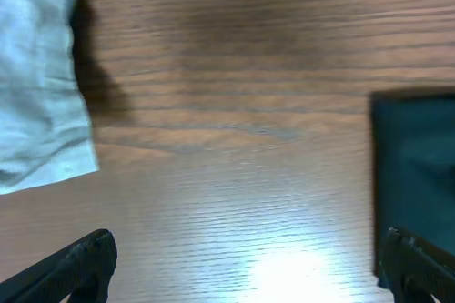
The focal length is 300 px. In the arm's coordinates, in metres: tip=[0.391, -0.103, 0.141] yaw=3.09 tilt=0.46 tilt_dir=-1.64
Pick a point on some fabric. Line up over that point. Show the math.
Fabric: pixel (24, 136)
Where the gripper would land: (247, 181)
Gap right in the image: about -0.136 m
Gap up in the image: about 0.035 m
Image right, in the arm's axes = (cos(yaw), sin(yaw)) = (cos(3.09), sin(3.09)) = (-0.999, 0.052)
Image up, in the arm's axes = (-sin(yaw), cos(yaw)) = (-0.052, -0.999)
Move = gap right * image right + gap up * image up = -0.136 * (-0.999, 0.052) + 0.035 * (-0.052, -0.999) = (0.134, -0.042) m
New position = tip + move = (0.391, -0.103) + (0.134, -0.042) = (0.525, -0.145) m
Distance to move = sqrt(0.134^2 + (-0.042)^2) = 0.140 m
Lined up already (within 0.02 m)? 0.140 >= 0.02, so no
